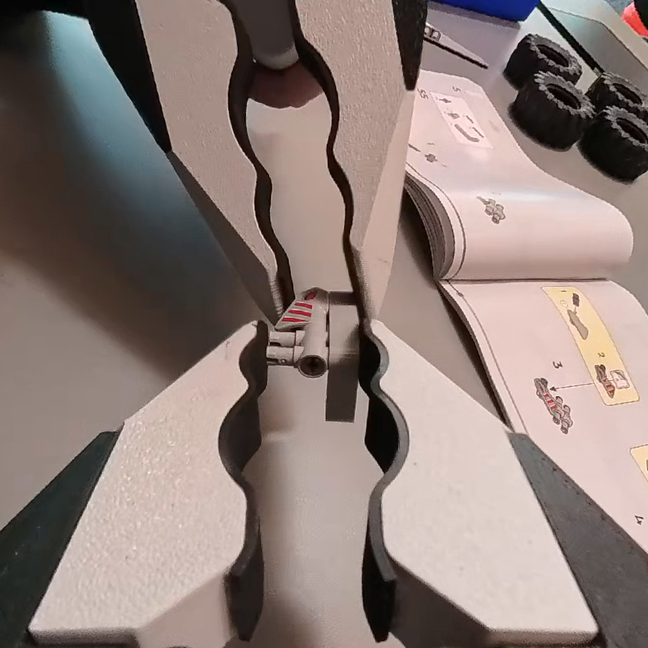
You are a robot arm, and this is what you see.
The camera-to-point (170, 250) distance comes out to 8.5 inches.
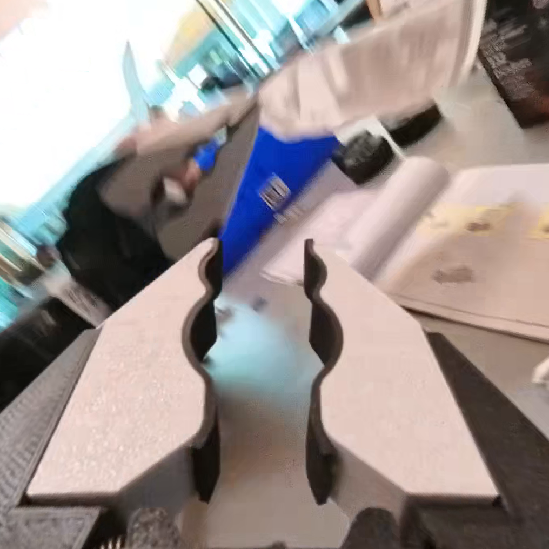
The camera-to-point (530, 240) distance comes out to 9.6 inches.
